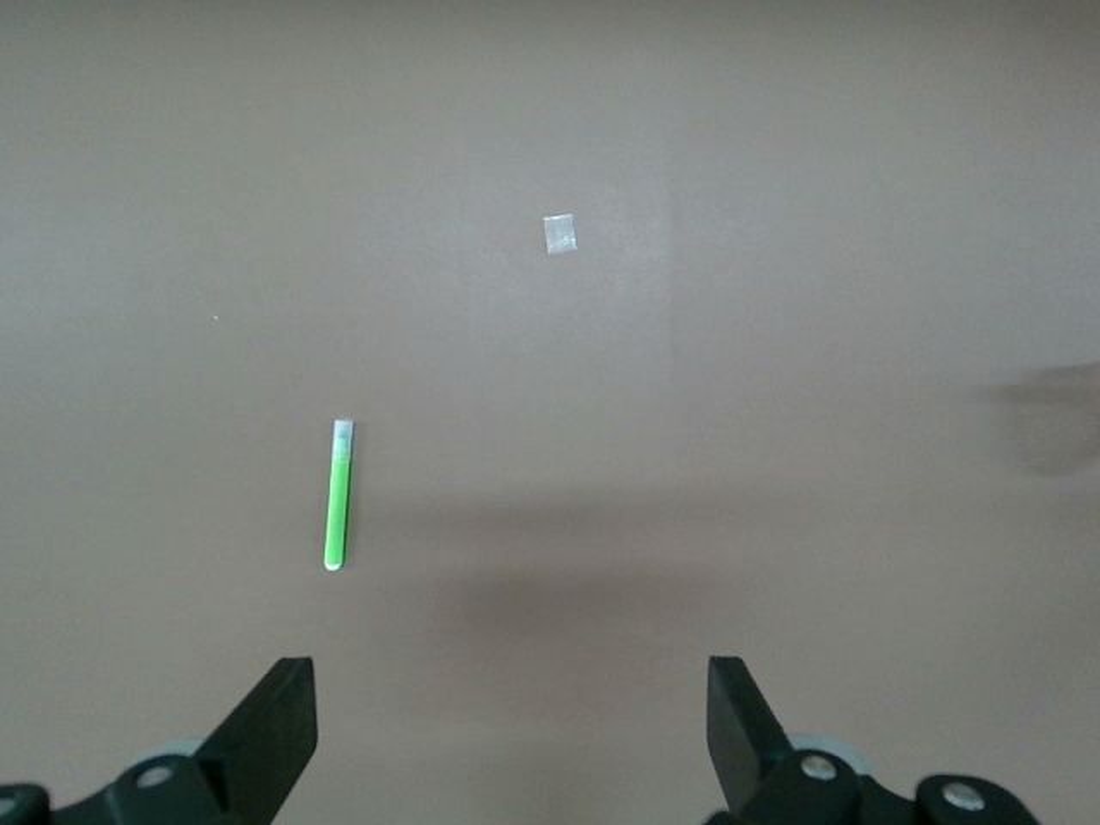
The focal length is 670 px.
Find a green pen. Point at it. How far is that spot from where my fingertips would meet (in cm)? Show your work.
Where the fingertips would meet: pixel (513, 671), depth ≈ 16.4 cm
Green pen: pixel (341, 433), depth ≈ 57.6 cm
Forward = object depth - fingertip depth = 57.6 - 16.4 = 41.2 cm
Right of the fingertips ≈ -17.5 cm
Down from the fingertips ≈ -5.0 cm
Total distance = √(forward² + right² + down²) = √(41.2² + (-17.5)² + (-5.0)²) = 45.0 cm
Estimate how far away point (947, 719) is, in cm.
59.2
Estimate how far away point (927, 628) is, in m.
0.586
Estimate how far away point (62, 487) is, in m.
0.590
